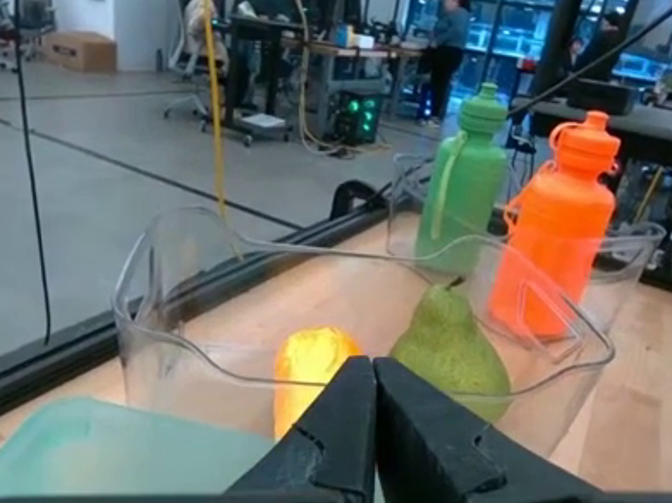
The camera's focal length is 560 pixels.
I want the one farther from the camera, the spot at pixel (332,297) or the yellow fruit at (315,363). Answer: The spot at pixel (332,297) is more distant.
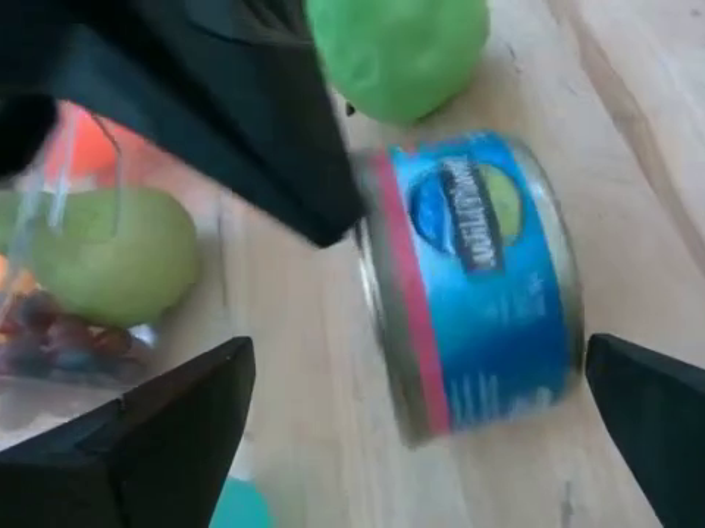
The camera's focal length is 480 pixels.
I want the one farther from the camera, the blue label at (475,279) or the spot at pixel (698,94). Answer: The spot at pixel (698,94) is more distant.
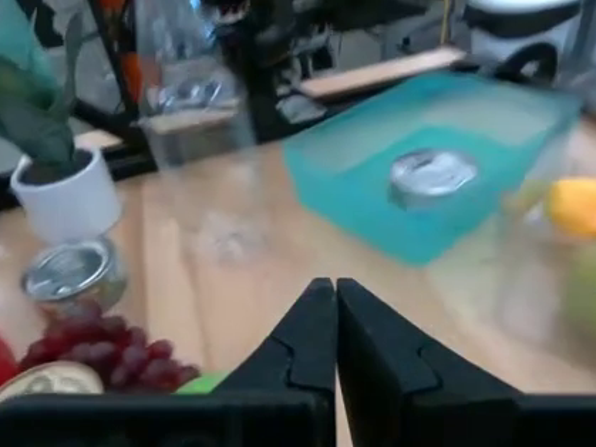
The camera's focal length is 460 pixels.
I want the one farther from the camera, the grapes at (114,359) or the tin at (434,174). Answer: The tin is more distant.
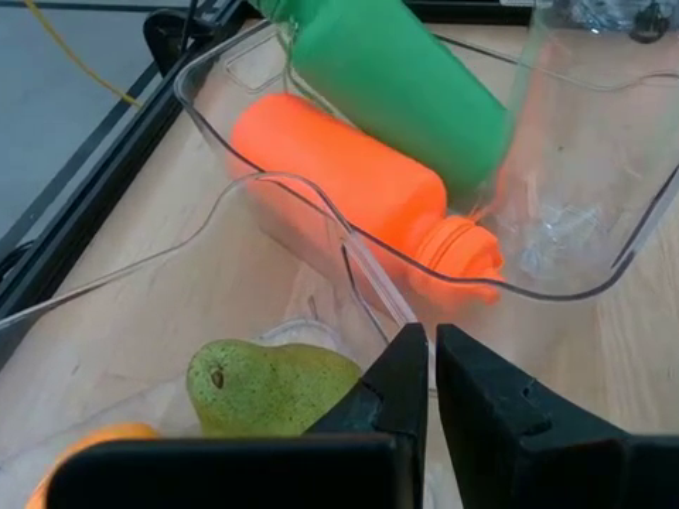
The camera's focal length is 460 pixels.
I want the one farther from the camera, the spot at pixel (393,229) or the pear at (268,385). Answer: The spot at pixel (393,229) is more distant.
